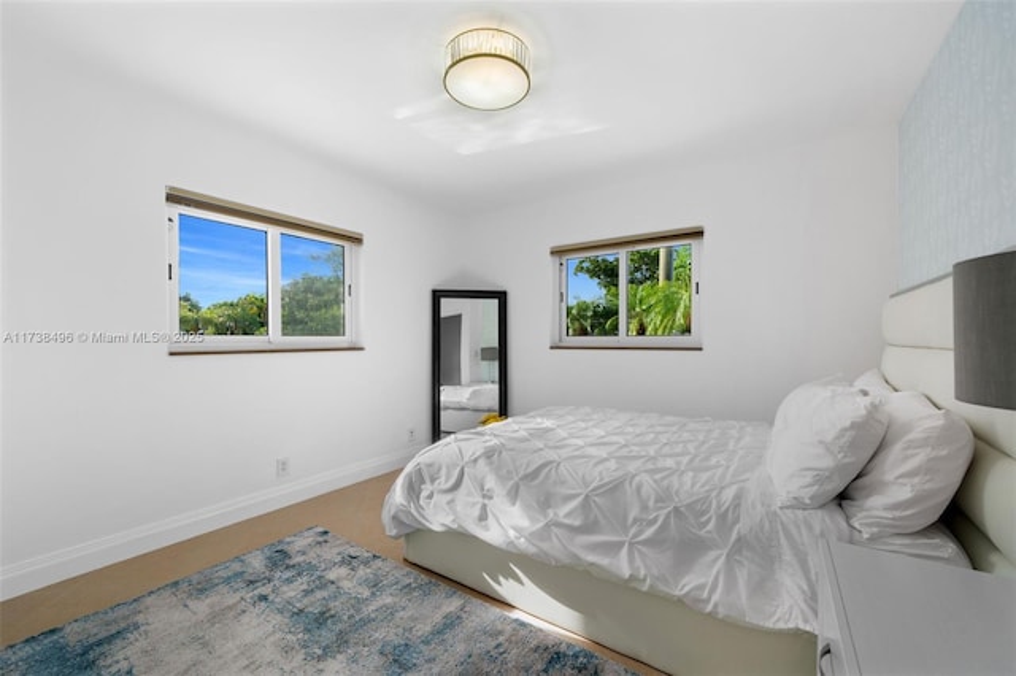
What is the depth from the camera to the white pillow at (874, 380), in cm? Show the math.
Opposite edges: (867, 370), (886, 394)
Physical size across the view ≈ 14.6 cm
Apparent size = √((886 - 867)² + (394 - 370)²) = 31 px
Focal length ≈ 450 px
Depth = focal length · physical size / apparent size = 450 · 14.6 / 31 = 211.9 cm
